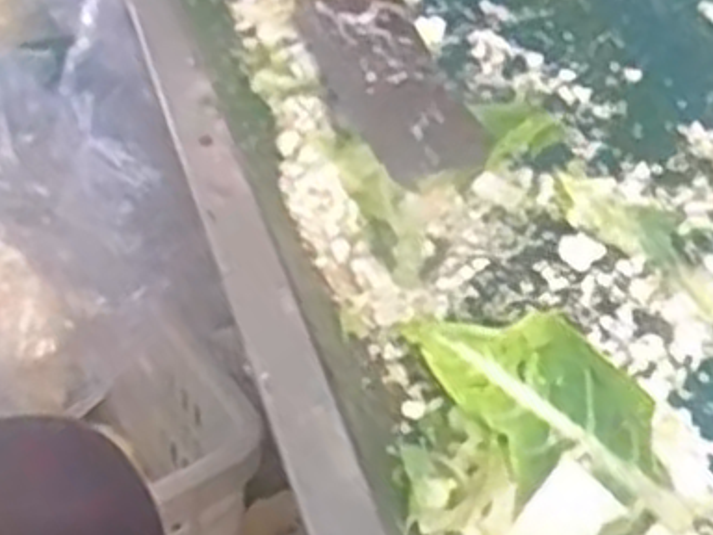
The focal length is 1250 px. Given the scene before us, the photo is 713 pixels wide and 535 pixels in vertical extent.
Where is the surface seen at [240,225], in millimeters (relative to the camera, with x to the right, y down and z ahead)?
(-61, -22, 660)

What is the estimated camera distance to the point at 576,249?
714mm

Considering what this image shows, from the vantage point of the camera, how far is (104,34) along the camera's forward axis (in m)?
0.799

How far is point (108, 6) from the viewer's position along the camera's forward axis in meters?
0.822

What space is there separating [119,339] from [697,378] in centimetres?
32.2

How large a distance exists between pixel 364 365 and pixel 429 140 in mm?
181

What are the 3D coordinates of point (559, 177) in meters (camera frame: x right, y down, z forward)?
(0.122, -0.054, 0.756)

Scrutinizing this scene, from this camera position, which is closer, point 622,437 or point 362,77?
point 622,437

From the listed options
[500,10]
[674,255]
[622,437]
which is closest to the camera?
[622,437]

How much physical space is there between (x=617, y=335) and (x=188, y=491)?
0.257m

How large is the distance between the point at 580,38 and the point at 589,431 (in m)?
0.374

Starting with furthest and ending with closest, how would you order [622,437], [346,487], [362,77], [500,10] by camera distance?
[500,10] → [362,77] → [622,437] → [346,487]

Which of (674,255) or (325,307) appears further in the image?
(674,255)

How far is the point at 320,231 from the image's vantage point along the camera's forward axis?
706 mm

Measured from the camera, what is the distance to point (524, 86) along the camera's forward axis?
2.742 ft

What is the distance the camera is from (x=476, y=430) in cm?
58.5

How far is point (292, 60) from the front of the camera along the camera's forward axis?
0.818 m

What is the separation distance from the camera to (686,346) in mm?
668

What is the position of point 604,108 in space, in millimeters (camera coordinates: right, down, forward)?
(162, -103, 822)

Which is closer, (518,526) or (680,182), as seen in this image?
(518,526)

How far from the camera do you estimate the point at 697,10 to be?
0.923m

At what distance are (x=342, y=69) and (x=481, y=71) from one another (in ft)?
0.333

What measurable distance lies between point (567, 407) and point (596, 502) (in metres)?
0.053
